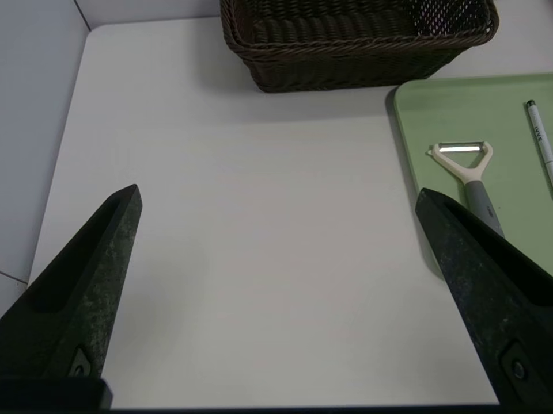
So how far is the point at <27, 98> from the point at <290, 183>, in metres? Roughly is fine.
0.31 metres
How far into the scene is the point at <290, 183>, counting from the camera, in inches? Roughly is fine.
17 inches
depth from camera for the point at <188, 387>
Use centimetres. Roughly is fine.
33 centimetres
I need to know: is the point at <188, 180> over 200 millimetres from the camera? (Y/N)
Y
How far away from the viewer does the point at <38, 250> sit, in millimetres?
390 millimetres
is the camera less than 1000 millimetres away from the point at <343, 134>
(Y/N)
Y
